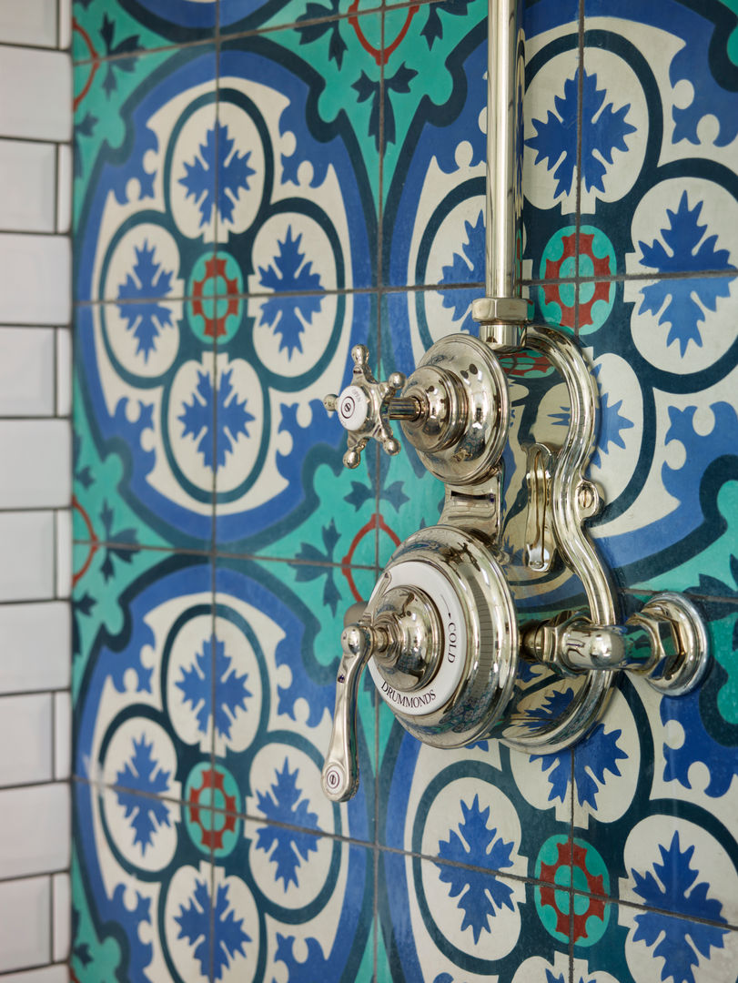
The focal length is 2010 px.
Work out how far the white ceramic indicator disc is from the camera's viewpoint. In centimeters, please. 130 cm
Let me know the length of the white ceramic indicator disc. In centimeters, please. 10 cm
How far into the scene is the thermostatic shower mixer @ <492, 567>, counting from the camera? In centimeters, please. 131 cm
